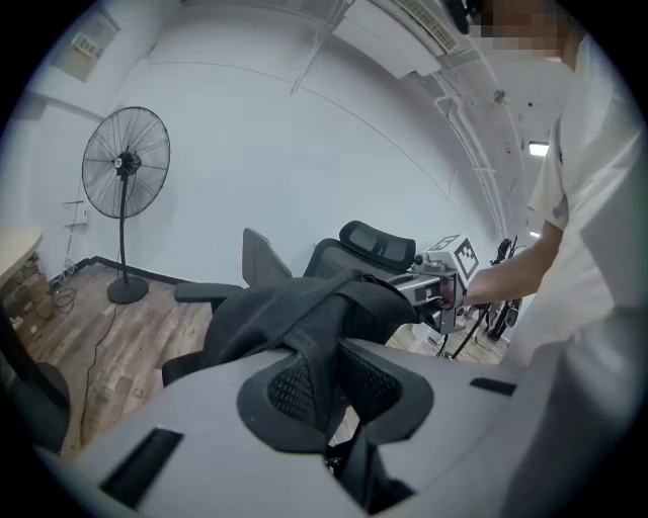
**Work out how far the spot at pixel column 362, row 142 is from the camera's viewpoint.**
131 centimetres.

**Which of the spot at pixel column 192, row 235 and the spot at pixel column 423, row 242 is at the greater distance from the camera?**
The spot at pixel column 423, row 242.

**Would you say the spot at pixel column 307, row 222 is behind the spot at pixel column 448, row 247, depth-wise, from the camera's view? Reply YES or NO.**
YES.

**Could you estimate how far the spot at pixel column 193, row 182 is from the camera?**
96 centimetres.

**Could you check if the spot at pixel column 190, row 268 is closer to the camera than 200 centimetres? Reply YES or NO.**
YES.

